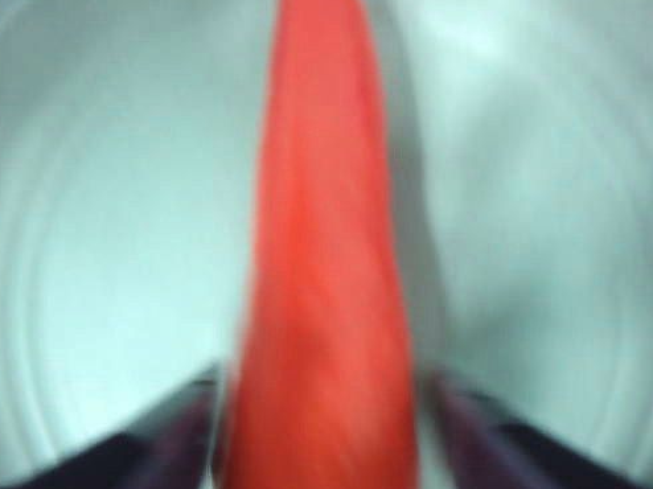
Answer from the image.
Can you confirm the plate located at (54, 212) lies to the right of the end effector? True or false?
Answer:
false
Wrist camera view: which way, up or down, to aim the gripper at the carrot located at (319, 276)?
Answer:
up
By how much should the gripper move forward to bring its tips level with the plate located at (54, 212), in meters?
Answer:
0.042
